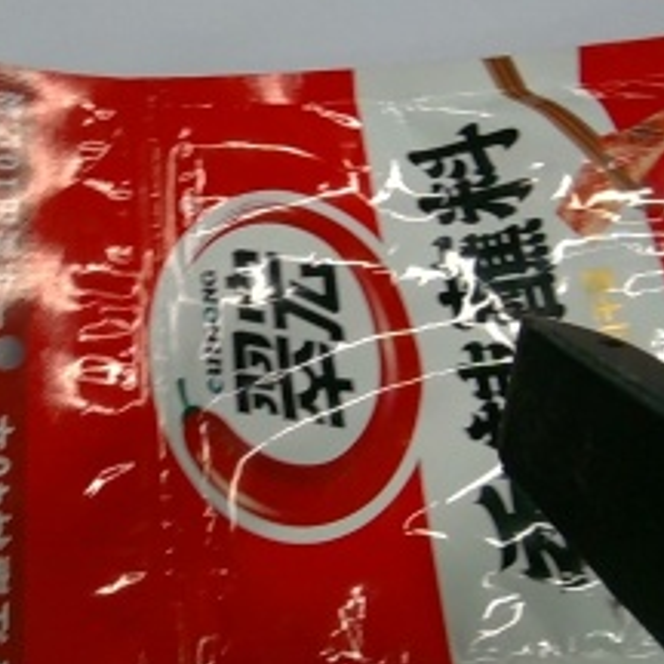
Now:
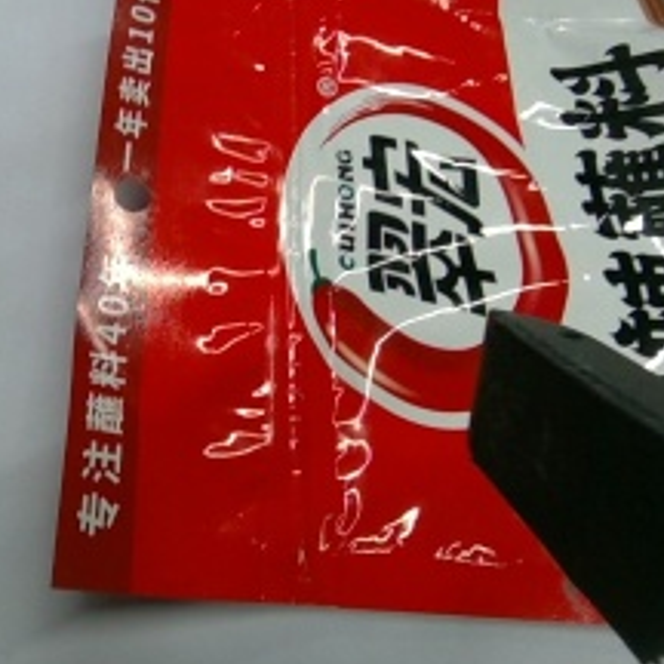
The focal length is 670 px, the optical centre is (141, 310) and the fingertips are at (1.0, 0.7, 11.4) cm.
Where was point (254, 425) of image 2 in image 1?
[131, 563]
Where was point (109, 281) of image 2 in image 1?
out of view
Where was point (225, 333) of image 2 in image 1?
[101, 474]
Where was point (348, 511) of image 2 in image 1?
[221, 636]
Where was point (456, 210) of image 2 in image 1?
[317, 318]
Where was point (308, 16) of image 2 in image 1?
[170, 133]
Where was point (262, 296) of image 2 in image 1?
[133, 433]
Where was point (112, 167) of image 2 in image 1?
out of view
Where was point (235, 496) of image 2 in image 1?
[115, 633]
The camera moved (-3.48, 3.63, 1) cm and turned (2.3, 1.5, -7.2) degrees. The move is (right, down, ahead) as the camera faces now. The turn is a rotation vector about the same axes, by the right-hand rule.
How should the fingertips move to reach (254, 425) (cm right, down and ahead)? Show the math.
In image 1: (131, 563)
Lens distortion: small
With the camera's turn undone = (131, 563) rotated by (-2.3, -1.5, 7.2) degrees = (79, 590)
Parallax in x = 79 - 254 = -175 px
Pixels from centre = 79 - 141 = -62 px
Depth = (focal length × move right - pixels from centre × move ahead) / parallax = (670 × (-3.48) - (-62) × 1) / (-175) = (-2331.6 - (-62)) / (-175) = -2269.6 / (-175) = 13.0 cm
Right of the camera = (x - centre x) × depth / focal length = (254 - 141) × 13.0 / 670 = 2.2 cm
Down from the camera = (y - centre y) × depth / focal length = (425 - 310) × 13.0 / 670 = 2.2 cm
Offset = (right, down, depth) - fingertips = (2.2, 2.2, 13.0) - (1.0, 0.7, 11.4) = (1.2, 1.5, 1.6) cm
Would closing now pinch that exact spot? no
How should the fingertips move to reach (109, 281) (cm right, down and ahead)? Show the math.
In image 1: out of view, so can't triangulate
Estimated depth ≈ 13.6 cm
Right of the camera = (x - centre x) × depth / focal length = (109 - 141) × 13.6 / 670 = -0.6 cm
Down from the camera = (y - centre y) × depth / focal length = (281 - 310) × 13.6 / 670 = -0.6 cm
Offset = (right, down, depth) - fingertips = (-0.6, -0.6, 13.6) - (1.0, 0.7, 11.4) = (-1.6, -1.3, 2.2) cm
Would closing now pinch that exact spot? no
